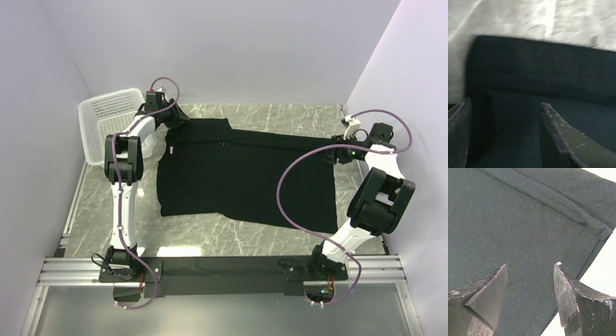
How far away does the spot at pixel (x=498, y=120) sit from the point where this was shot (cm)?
Somewhere near 17.5 cm.
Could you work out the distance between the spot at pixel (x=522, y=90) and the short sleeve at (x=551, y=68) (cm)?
Best guess: 3.3 cm.
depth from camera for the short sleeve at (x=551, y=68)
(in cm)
Estimated at 20.8 cm.
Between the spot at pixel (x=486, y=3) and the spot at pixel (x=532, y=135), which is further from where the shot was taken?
The spot at pixel (x=532, y=135) is deeper.
